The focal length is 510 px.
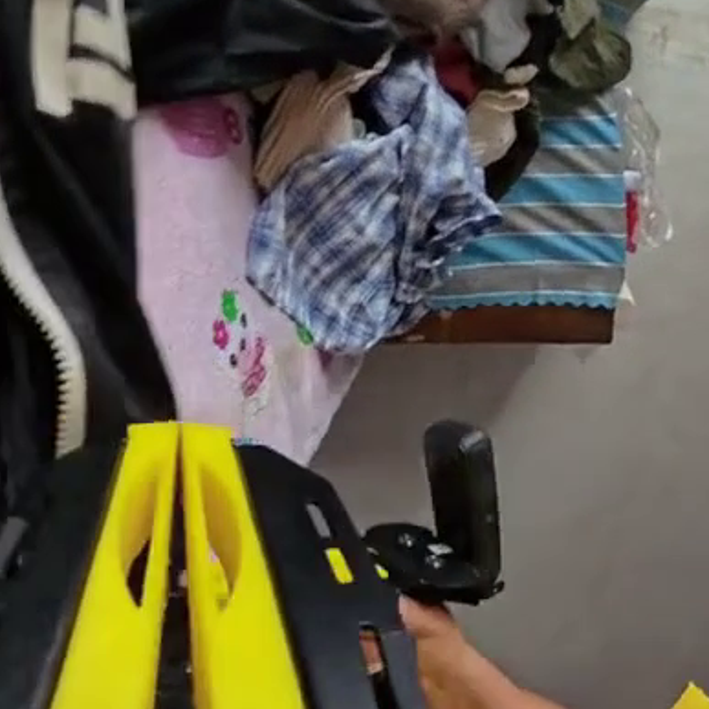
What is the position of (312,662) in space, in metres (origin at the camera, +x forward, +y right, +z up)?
(0.067, -0.004, -0.044)

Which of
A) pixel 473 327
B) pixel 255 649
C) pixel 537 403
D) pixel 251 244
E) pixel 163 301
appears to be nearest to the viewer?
pixel 255 649

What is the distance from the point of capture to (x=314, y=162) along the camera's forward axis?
1.859ft

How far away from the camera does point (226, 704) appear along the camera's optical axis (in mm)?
58

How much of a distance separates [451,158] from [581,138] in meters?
0.666

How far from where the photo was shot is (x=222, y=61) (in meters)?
0.370

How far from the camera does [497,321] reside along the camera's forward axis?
1308 mm

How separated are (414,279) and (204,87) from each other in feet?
1.683

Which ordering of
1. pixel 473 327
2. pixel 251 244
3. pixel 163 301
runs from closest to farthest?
pixel 163 301 → pixel 251 244 → pixel 473 327

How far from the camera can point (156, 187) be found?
0.343 meters

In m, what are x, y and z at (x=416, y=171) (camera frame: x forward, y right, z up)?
(0.679, 0.091, 0.237)

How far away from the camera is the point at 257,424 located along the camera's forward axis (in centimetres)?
50.2

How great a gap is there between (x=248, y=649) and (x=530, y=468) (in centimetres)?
198.4

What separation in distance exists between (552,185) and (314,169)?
0.851 meters

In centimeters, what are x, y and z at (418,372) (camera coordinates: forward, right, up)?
(190.7, 23.3, -6.1)

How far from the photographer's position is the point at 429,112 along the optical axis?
66.6cm

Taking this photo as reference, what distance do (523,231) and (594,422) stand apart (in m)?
0.850

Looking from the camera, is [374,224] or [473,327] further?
[473,327]

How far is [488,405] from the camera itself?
74.02 inches

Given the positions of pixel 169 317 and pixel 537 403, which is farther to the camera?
pixel 537 403

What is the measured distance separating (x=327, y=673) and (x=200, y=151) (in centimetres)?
42.9

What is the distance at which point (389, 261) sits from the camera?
29.63 inches

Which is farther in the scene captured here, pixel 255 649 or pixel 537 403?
pixel 537 403
